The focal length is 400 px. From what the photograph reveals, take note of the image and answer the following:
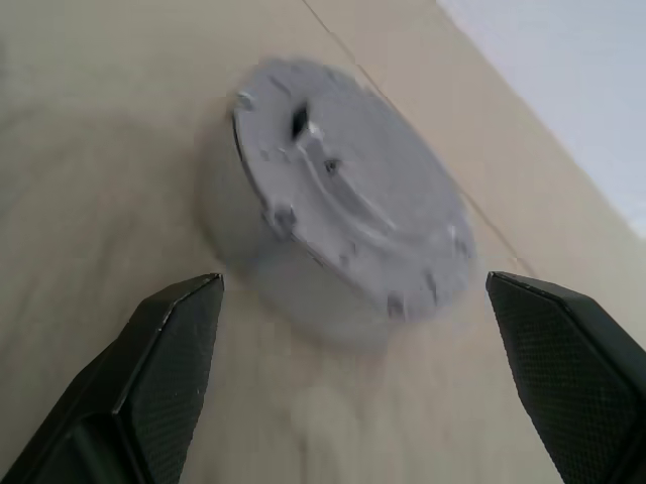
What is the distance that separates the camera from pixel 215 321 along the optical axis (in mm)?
92

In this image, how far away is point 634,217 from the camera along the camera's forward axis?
19.11 inches

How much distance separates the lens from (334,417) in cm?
11.9

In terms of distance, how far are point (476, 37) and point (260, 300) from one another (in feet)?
1.62

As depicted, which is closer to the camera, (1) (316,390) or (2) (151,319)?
(2) (151,319)

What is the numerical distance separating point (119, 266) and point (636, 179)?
573mm

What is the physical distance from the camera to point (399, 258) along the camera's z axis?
0.12 metres

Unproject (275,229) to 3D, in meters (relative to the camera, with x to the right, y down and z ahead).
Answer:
(-0.012, -0.004, 0.103)

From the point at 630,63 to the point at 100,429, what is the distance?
22.60 inches

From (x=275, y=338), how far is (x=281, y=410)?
21 millimetres

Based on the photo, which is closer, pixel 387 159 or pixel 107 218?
pixel 107 218

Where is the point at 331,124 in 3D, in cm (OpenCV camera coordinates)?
(0.4, -3.9, 13.0)

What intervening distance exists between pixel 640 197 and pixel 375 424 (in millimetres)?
521

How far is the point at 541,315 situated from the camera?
7.7cm

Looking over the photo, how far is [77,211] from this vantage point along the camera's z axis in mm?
103

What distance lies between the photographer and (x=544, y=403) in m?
0.08

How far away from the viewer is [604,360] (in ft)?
0.20

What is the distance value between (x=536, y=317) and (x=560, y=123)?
20.09 inches

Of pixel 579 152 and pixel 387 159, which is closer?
pixel 387 159

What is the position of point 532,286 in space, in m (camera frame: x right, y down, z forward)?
(0.044, 0.009, 0.082)

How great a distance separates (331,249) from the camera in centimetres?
10.4

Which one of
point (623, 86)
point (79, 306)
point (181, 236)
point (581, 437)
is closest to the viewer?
point (581, 437)

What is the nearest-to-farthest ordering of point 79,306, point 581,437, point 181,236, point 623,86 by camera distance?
point 581,437 < point 79,306 < point 181,236 < point 623,86
